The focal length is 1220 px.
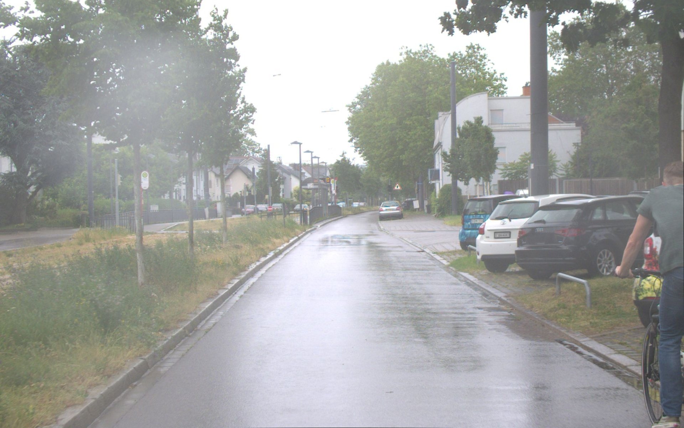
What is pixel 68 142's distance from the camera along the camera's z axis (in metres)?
76.8

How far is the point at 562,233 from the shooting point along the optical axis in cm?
2106

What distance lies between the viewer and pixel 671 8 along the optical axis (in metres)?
15.2

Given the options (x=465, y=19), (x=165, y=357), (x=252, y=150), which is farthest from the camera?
(x=252, y=150)

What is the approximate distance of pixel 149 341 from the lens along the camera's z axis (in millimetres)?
11479

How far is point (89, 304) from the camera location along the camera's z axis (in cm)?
1293

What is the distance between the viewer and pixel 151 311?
13049mm

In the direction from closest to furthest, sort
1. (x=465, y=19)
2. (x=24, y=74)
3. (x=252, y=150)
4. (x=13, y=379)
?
(x=13, y=379), (x=465, y=19), (x=252, y=150), (x=24, y=74)

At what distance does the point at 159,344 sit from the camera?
1148 cm

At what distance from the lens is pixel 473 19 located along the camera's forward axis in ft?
68.7

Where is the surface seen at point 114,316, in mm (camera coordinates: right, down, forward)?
(-2132, 1004, 11579)

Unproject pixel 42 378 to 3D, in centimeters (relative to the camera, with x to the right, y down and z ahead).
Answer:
(-221, 124, 907)

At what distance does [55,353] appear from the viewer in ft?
34.2

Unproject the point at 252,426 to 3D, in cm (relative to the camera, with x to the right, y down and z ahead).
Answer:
(-59, 145, 822)

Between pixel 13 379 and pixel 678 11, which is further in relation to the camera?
pixel 678 11

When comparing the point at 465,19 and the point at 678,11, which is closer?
the point at 678,11

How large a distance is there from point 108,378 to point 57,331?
1.45m

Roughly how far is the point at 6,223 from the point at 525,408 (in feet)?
206

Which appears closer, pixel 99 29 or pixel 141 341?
pixel 141 341

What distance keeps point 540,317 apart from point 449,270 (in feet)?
34.0

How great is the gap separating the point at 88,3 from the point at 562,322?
7.60 meters

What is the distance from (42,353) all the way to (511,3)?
500 inches

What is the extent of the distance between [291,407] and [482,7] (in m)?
13.5
